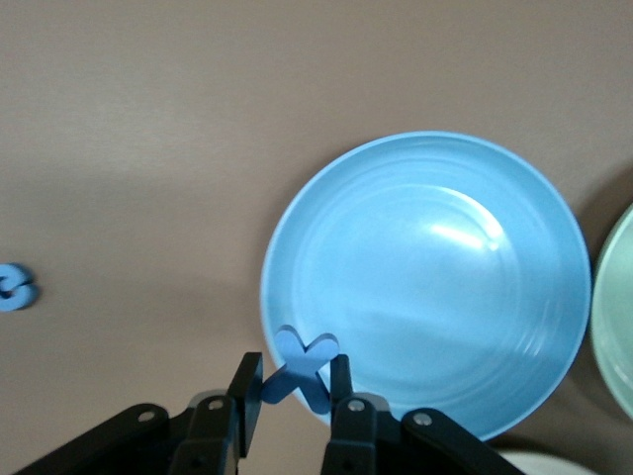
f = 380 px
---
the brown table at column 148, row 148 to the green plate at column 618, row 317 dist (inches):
12.8
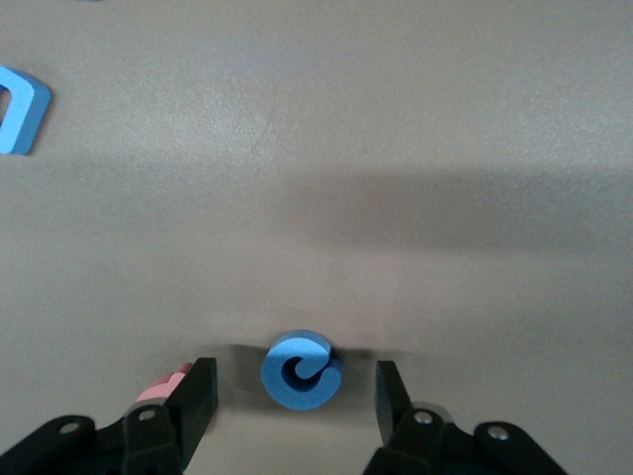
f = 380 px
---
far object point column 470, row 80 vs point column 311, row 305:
point column 311, row 305
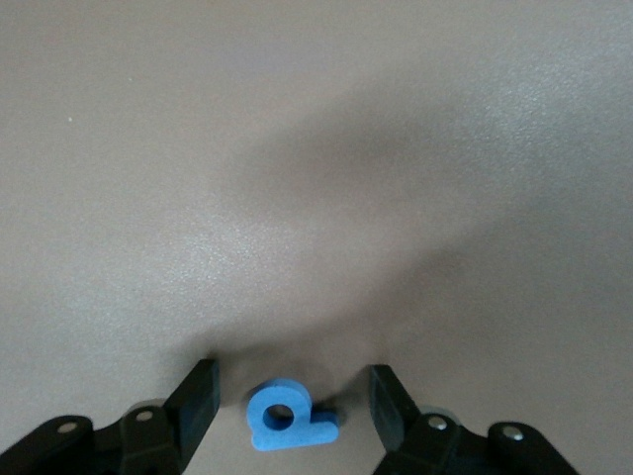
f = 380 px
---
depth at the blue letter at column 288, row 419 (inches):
5.9
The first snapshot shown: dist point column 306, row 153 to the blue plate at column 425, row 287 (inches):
4.6
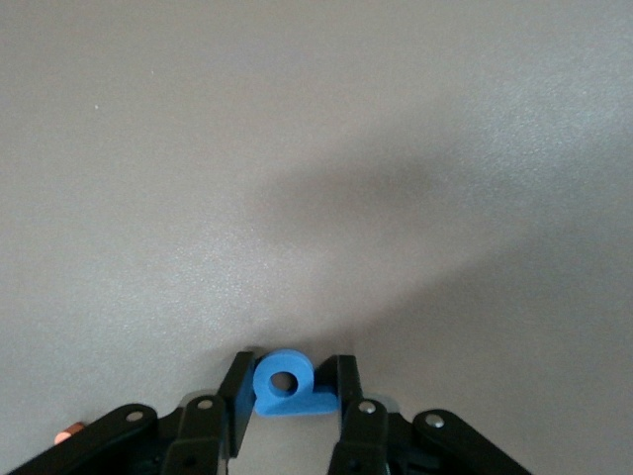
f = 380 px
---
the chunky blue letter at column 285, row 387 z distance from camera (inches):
6.2
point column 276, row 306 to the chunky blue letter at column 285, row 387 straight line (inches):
1.3
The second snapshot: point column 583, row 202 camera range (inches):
5.6
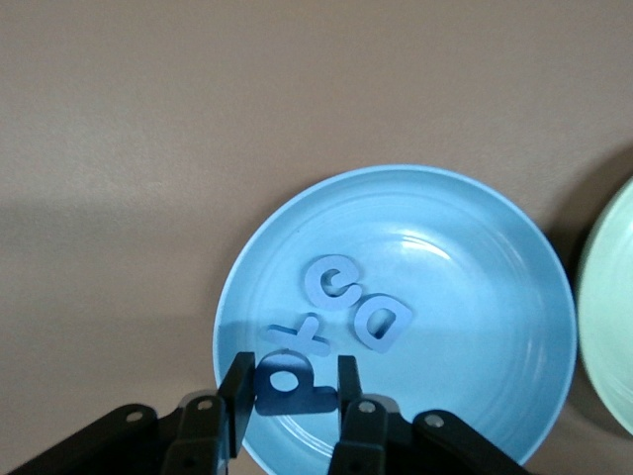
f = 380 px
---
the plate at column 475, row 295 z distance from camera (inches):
8.8
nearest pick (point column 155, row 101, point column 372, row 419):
point column 372, row 419
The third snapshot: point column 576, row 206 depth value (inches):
5.6
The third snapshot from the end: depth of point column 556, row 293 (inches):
5.7
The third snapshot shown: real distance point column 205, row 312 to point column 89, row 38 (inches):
4.5
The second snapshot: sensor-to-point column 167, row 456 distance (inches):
3.4
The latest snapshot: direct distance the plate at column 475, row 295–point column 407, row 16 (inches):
6.5
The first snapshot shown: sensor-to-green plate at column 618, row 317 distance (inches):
9.6
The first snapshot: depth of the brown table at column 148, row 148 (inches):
9.9
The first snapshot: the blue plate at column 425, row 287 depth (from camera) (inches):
9.9
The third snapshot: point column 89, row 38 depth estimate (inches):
5.7
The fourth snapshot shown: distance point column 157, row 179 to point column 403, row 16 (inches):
4.8
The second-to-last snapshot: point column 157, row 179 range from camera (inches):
6.3
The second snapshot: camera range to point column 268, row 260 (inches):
6.2
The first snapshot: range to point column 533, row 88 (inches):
9.5
